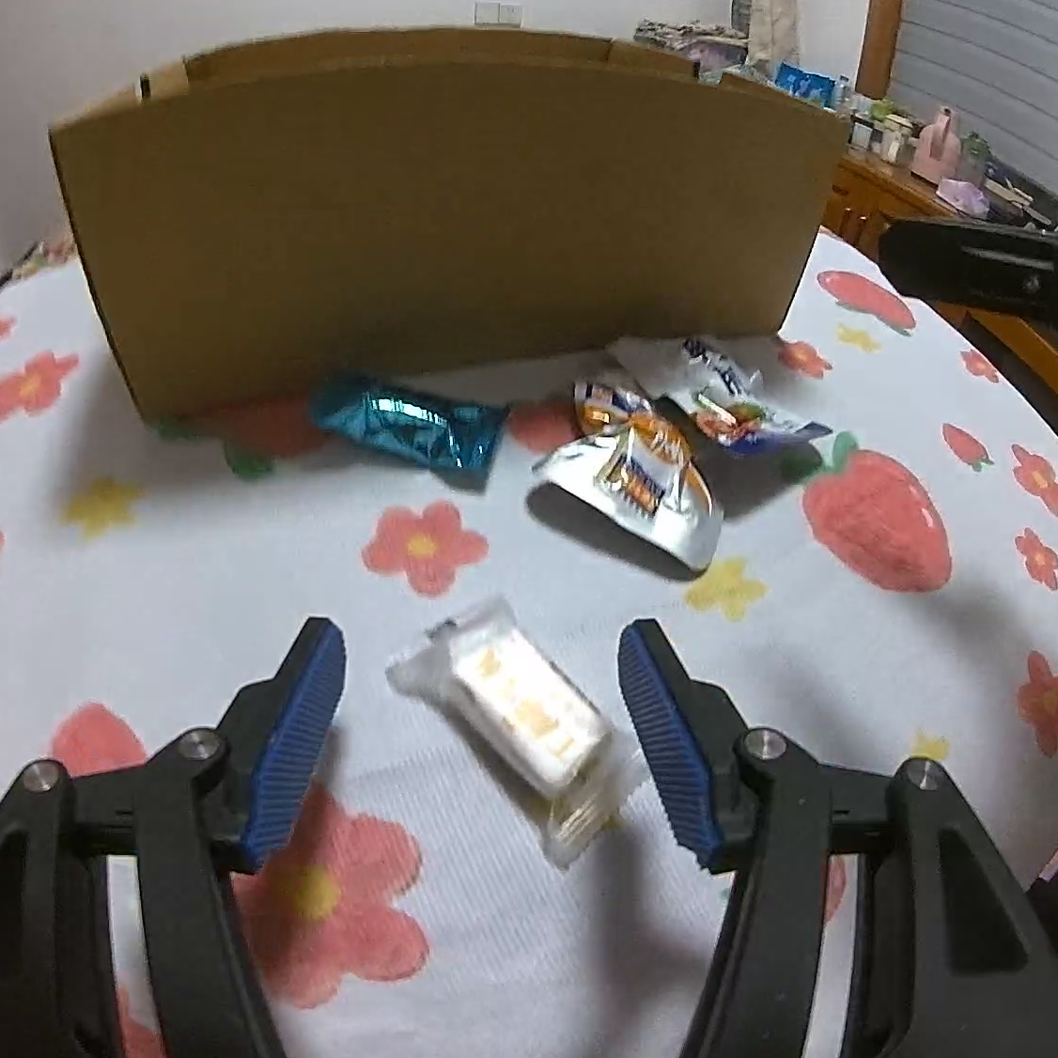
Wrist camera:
Can you estimate how long the blue candy wrapper at (434, 431) is (cm)? Roughly is fine.
6
How far off is the cardboard box at (288, 210) from whoever took this picture (cm)? Roughly is fine.
16
Estimate the distance from the camera to the blue candy wrapper at (434, 431). I need it in cm. Roughly is fine.
19
